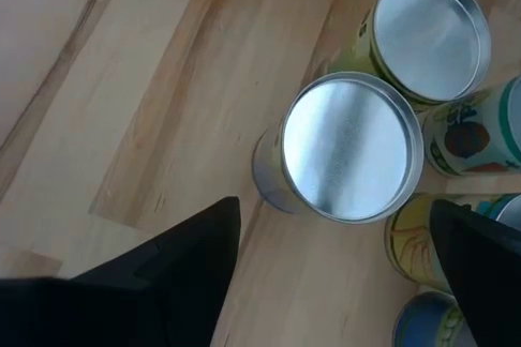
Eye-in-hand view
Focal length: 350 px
(1) In this image, how far are the gripper's fingertips from the silver-topped can at (421, 43), in m? Roughly is fine. Digits only.
Solution: 0.11
